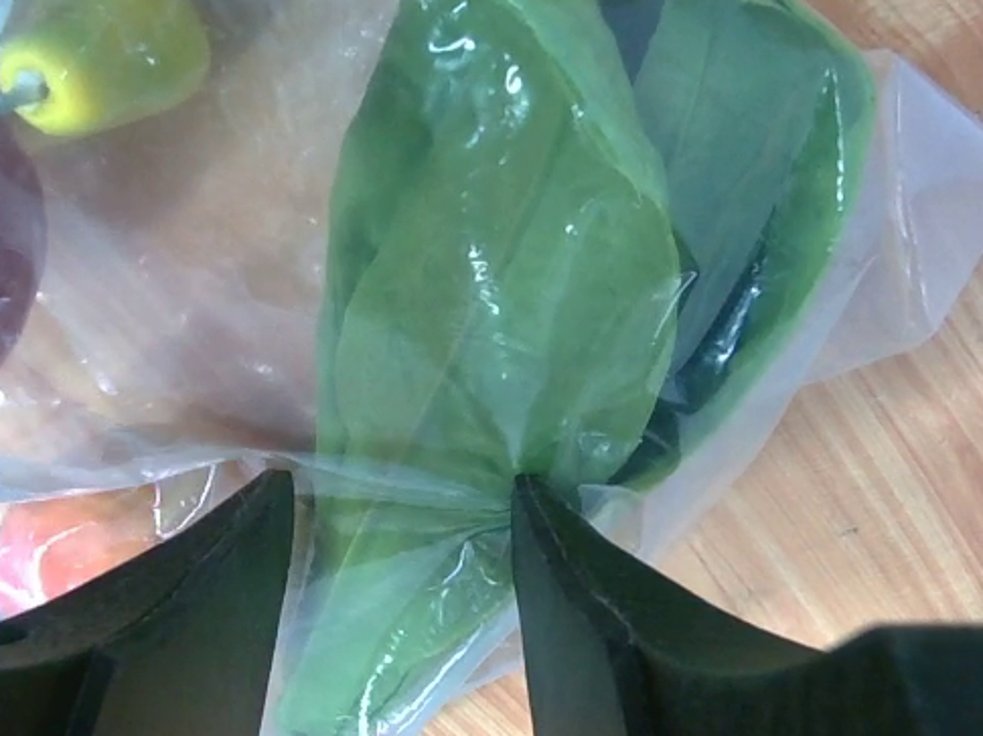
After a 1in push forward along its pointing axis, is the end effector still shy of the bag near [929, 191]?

yes

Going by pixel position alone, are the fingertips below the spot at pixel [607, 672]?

No.

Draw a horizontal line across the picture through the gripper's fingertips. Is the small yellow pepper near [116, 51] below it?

No.

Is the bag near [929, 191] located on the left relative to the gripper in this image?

no

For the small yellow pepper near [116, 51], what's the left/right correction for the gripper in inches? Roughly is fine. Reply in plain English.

Close to 2in left.

